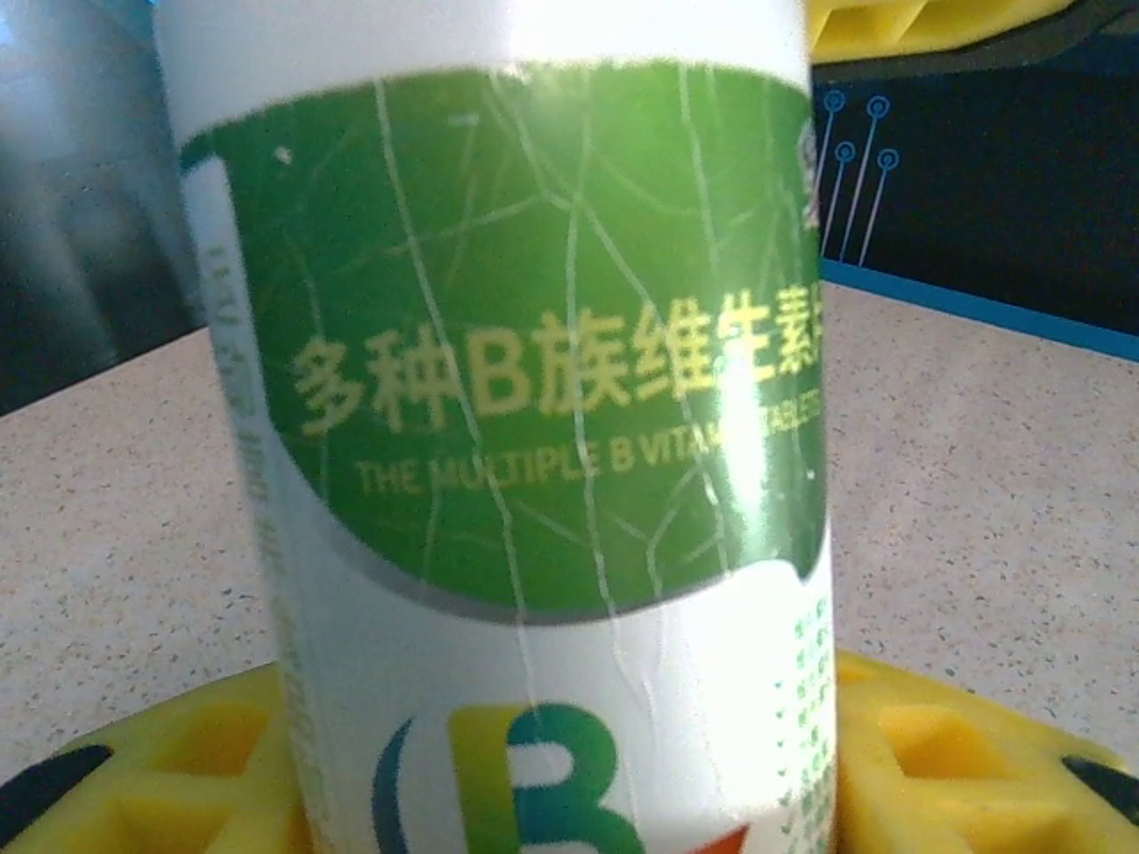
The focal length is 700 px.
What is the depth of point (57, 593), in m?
0.335
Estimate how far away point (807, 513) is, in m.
0.054
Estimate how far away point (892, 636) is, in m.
0.310
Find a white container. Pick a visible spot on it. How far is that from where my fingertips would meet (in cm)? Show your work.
Where the fingertips would meet: at (578, 680), depth ≈ 9.3 cm
White container: at (534, 445), depth ≈ 4.6 cm
Ahead = object depth - fingertip depth = 4.6 - 9.3 = -4.7 cm
Right of the fingertips ≈ -0.4 cm
Down from the fingertips ≈ -3.3 cm
Straight-line distance = √(ahead² + right² + down²) = √((-4.7)² + (-0.4)² + (-3.3)²) = 5.8 cm
